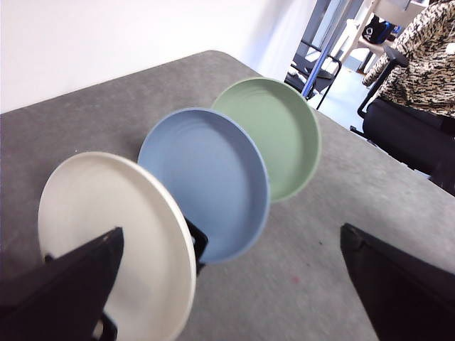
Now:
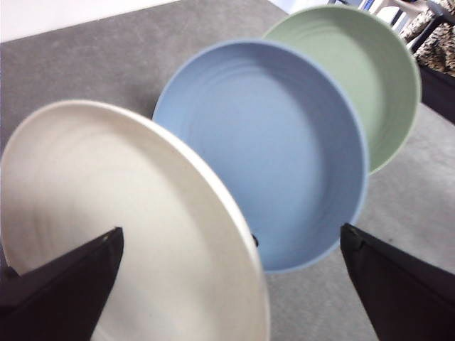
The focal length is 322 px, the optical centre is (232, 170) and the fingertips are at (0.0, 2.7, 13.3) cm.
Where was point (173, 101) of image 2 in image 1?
[152, 146]
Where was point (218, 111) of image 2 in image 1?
[183, 152]
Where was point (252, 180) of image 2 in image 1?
[204, 198]
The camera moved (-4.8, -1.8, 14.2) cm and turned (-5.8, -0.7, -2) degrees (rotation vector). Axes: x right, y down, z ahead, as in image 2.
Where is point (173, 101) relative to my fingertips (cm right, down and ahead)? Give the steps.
Match in image 1: (152, 146)
Lens distortion: small
Without the rotation = (152, 146) rotated by (5.8, 0.7, 2) degrees = (157, 110)
Parallax in x = 157 - 173 = -16 px
Pixels from centre = 157 - 232 = -75 px
Depth = (focal length · move right - pixels from centre · move ahead) / parallax = (322 · (-4.8) - (-75) · 14.2) / (-16) = (-1545.6 - (-1065)) / (-16) = -480.6 / (-16) = 30.0 cm
Right of the camera = (x - centre x) · depth / focal length = (173 - 232) · 30.0 / 322 = -5.5 cm
Down from the camera = (y - centre y) · depth / focal length = (101 - 170) · 30.0 / 322 = -6.4 cm
Offset = (right, down, depth) - fingertips = (-5.5, -6.4, 30.0) - (0.0, 2.7, 13.3) = (-5.5, -9.1, 16.7) cm
Is that point where the fingertips would close? no
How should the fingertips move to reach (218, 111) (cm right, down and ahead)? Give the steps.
Match in image 1: (183, 152)
Lens distortion: small
Without the rotation = (183, 152) rotated by (5.8, 0.7, 2) degrees = (188, 117)
Parallax in x = 188 - 218 = -30 px
Pixels from centre = 188 - 232 = -44 px
Depth = (focal length · move right - pixels from centre · move ahead) / parallax = (322 · (-4.8) - (-44) · 14.2) / (-30) = (-1545.6 - (-624.8)) / (-30) = -920.8 / (-30) = 30.7 cm
Right of the camera = (x - centre x) · depth / focal length = (218 - 232) · 30.7 / 322 = -1.3 cm
Down from the camera = (y - centre y) · depth / focal length = (111 - 170) · 30.7 / 322 = -5.6 cm
Offset = (right, down, depth) - fingertips = (-1.3, -5.6, 30.7) - (0.0, 2.7, 13.3) = (-1.3, -8.3, 17.4) cm
Is that point where the fingertips would close? no
